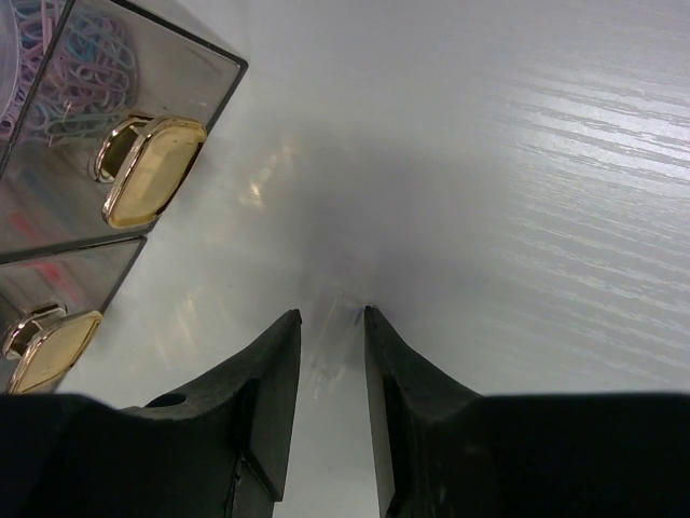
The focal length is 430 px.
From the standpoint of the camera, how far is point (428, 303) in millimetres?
148

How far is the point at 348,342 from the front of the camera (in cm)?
15.8

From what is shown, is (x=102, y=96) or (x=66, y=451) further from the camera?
(x=102, y=96)

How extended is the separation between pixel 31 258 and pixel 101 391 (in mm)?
95

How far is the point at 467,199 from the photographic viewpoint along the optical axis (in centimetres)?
13.8

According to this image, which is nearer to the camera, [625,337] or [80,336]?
[625,337]

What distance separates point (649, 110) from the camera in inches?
4.72

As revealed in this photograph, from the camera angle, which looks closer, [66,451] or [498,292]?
[66,451]

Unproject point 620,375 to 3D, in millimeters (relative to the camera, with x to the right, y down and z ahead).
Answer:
(88, 36, 135)

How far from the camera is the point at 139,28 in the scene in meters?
0.107

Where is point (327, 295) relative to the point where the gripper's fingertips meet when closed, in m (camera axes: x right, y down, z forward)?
(-0.002, -0.007, 0.008)

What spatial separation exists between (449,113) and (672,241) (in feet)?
0.251

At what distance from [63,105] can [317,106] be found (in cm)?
7.4

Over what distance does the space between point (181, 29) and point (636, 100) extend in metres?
0.130

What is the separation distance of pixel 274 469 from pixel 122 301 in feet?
0.399

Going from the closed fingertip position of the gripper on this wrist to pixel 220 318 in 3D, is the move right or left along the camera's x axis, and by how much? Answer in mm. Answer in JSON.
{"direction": "left", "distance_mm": 46}

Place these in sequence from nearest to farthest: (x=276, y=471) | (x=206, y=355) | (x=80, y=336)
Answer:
(x=276, y=471)
(x=80, y=336)
(x=206, y=355)

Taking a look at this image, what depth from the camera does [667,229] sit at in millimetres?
124

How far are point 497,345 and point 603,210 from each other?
54mm

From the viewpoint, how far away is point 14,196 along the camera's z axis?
107 millimetres

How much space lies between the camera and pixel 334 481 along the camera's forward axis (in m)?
0.172

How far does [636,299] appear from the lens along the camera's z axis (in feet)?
0.426

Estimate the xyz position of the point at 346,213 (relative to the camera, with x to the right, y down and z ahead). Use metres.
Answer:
(0.000, -0.017, 0.149)

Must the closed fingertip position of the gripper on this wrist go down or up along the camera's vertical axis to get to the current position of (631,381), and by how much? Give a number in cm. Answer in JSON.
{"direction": "down", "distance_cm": 1.9}

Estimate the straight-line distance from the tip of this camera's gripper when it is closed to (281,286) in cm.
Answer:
2.5

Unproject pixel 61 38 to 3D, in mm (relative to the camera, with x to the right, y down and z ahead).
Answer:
(-66, -52, 98)

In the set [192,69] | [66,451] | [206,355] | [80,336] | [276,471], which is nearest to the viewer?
[66,451]
